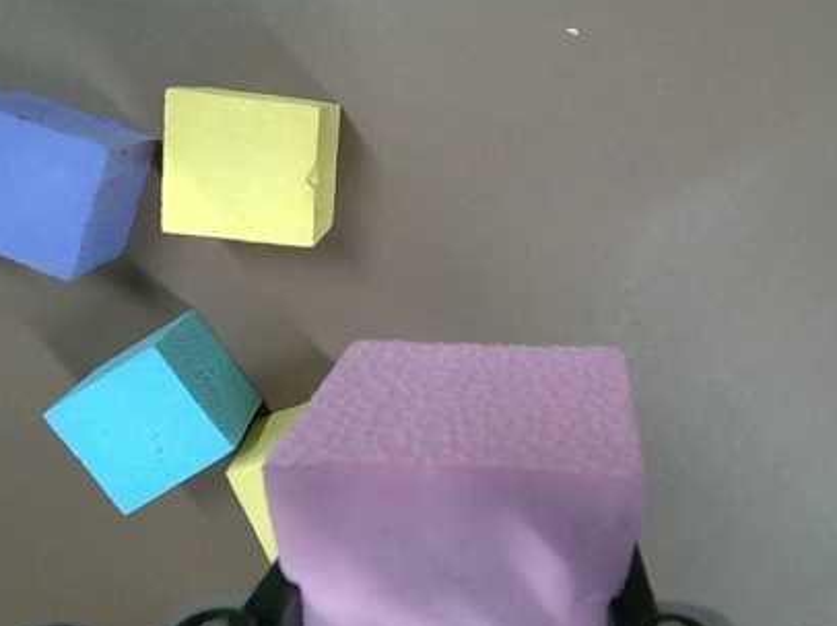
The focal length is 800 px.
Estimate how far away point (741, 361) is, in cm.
42.7
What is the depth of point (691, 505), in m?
0.446
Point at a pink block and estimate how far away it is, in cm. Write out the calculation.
Pixel: (456, 487)
Opposite edges: (281, 555), (629, 555)
Apparent span = 629 - 281 = 348 px
Physical span ≈ 5.4 cm
Depth = focal length · physical span / apparent span = 800 · 5.4 / 348 = 12.4 cm
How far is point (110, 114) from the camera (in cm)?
37.2
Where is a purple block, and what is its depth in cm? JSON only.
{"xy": [40, 182], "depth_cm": 32.1}
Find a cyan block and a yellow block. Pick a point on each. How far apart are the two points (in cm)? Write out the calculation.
Cyan block: pixel (168, 408), depth ≈ 34.7 cm
Yellow block: pixel (250, 157), depth ≈ 32.4 cm
Difference across the image ≈ 11.5 cm
Depth difference = 34.7 - 32.4 = 2.3 cm
Total distance = √(difference across the image² + depth difference²) = √(11.5² + 2.3²) = 11.7 cm
